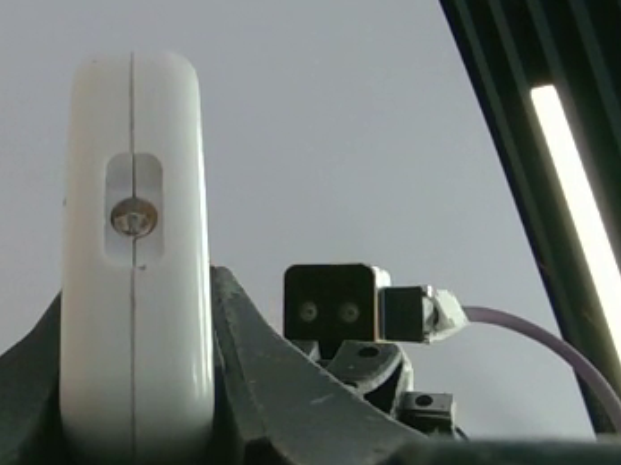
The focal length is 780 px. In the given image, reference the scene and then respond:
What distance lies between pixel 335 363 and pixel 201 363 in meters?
0.20

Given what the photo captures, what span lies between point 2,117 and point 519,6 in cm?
209.9

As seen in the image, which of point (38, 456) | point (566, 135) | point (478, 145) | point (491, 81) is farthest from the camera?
point (491, 81)

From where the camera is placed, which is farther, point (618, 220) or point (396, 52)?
point (618, 220)

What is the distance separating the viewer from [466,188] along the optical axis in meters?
0.99

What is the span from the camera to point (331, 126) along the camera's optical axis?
91.3cm

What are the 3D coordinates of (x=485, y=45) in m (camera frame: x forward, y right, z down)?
(2.704, 0.568, -0.628)

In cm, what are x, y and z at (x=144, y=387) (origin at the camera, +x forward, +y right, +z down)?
(8.2, -1.8, 1.7)

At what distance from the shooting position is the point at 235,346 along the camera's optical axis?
11.2 centimetres

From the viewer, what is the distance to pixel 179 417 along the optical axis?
0.08m

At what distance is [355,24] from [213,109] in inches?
8.09

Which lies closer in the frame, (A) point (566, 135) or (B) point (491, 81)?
(A) point (566, 135)

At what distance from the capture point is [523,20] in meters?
2.54

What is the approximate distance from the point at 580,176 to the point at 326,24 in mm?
1796

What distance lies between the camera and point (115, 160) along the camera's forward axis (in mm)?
92

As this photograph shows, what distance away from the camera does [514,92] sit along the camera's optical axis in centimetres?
269.0

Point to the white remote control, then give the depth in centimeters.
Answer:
(133, 165), 9.3 centimeters

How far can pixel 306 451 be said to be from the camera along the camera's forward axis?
3.03 inches
